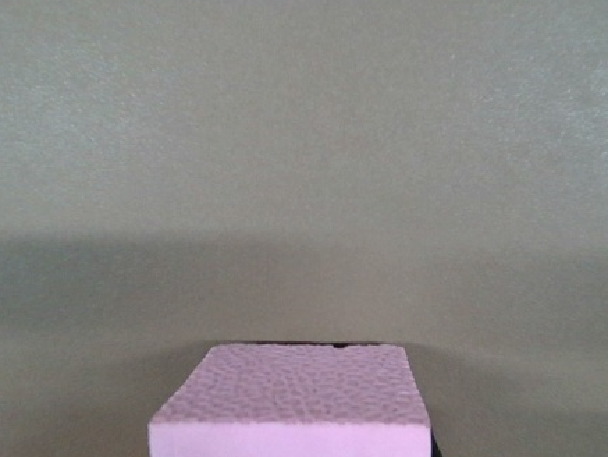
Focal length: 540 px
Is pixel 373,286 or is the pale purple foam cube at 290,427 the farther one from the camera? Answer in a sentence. Of pixel 373,286 and the pale purple foam cube at 290,427, the one sitting further away is pixel 373,286.
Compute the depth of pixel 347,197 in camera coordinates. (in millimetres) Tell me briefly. The distance from the camera to pixel 347,197 is 175 millimetres.
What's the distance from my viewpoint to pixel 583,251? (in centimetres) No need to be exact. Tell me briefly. Along the camera's viewing axis, pixel 583,251 is 17 centimetres out.
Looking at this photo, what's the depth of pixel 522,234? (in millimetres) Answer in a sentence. Seen from the camera, pixel 522,234 lies at a depth of 171 millimetres.
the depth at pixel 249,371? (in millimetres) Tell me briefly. Measured from the camera, pixel 249,371 is 147 millimetres away.
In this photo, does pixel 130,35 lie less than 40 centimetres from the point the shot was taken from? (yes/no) yes
